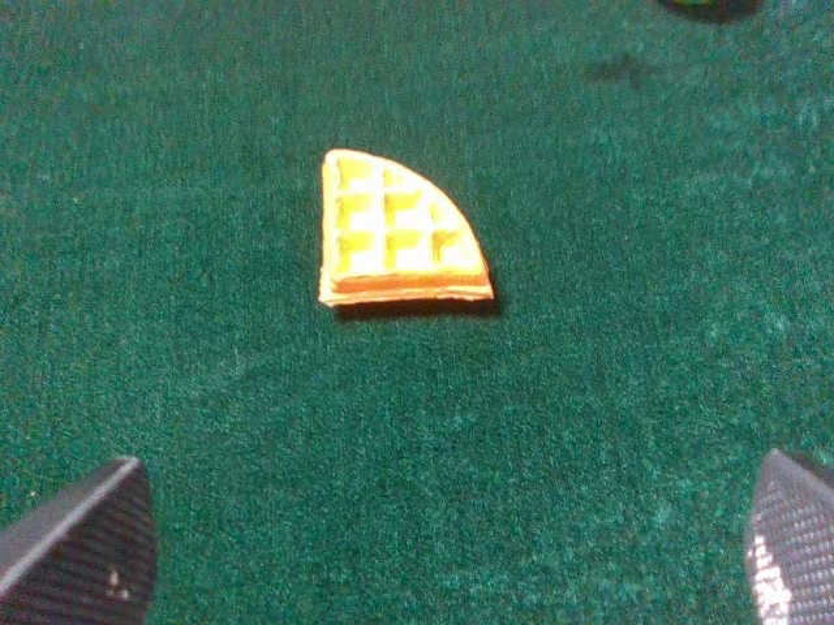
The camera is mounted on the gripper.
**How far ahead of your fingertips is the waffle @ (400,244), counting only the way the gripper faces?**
0.273 m

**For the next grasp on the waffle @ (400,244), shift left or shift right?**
Left

